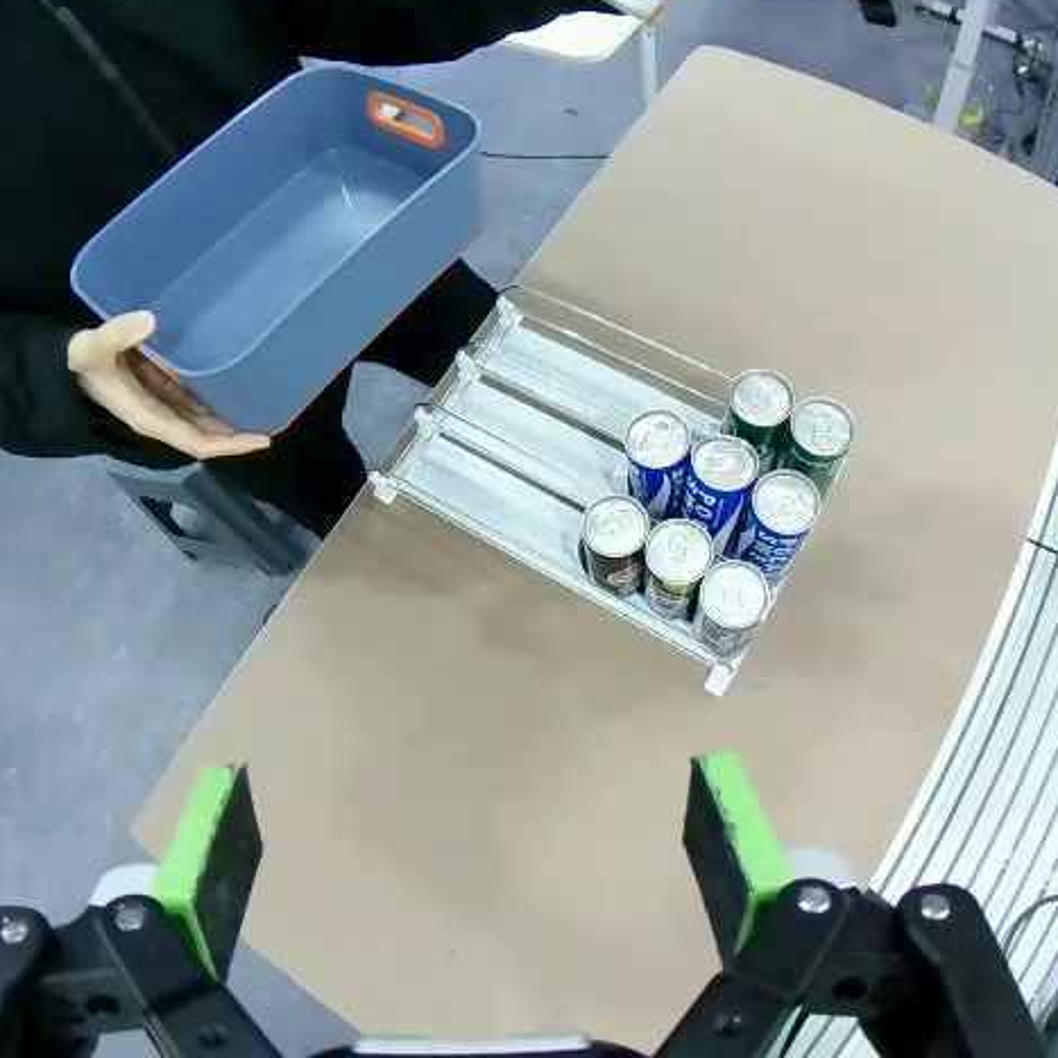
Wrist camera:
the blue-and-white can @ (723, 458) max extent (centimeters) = 7
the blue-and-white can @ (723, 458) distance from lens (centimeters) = 59
